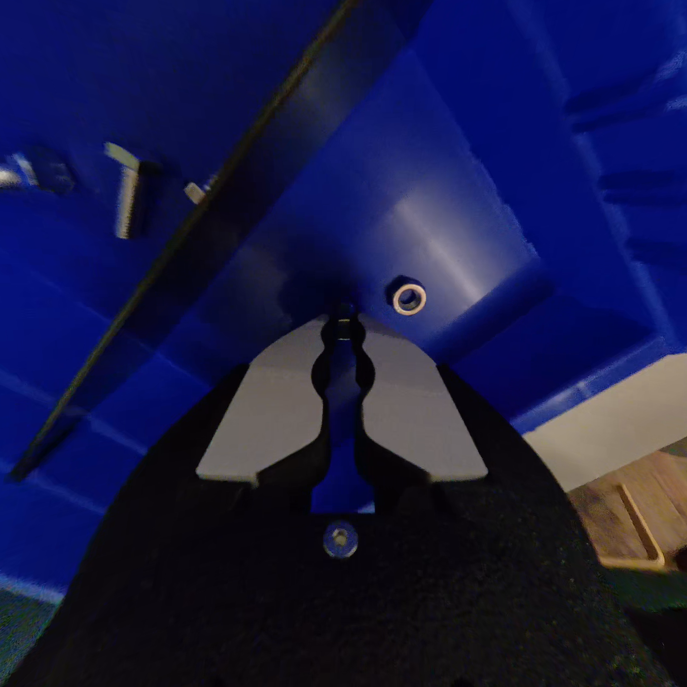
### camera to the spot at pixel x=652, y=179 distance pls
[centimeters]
~6.8 cm

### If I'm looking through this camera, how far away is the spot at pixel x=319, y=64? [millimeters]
~97 mm

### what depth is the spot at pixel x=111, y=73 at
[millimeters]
~103 mm

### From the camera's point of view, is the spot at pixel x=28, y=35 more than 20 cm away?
No

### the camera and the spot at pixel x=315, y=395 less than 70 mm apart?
No

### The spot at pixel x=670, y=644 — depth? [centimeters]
~23.9 cm

